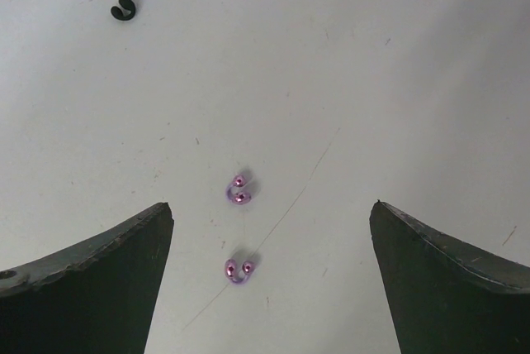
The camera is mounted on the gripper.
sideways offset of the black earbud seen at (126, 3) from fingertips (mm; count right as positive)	-159
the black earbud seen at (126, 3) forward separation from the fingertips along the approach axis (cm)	30.2
